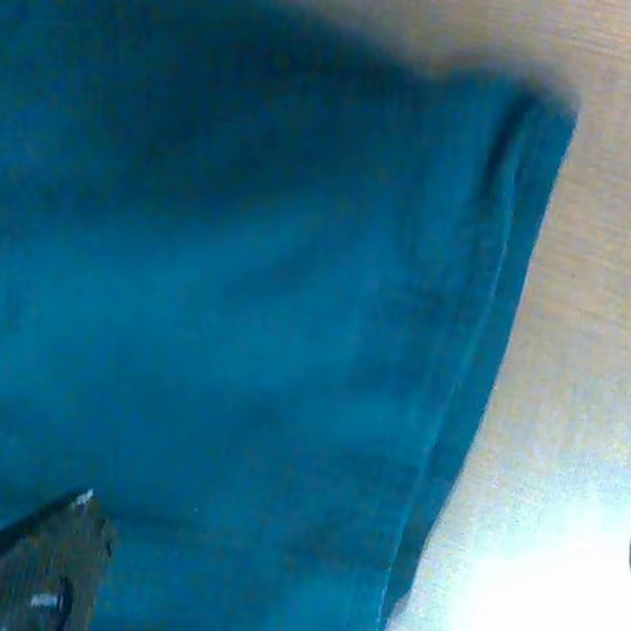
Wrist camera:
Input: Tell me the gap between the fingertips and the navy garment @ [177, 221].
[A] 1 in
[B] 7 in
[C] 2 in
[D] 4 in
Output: B
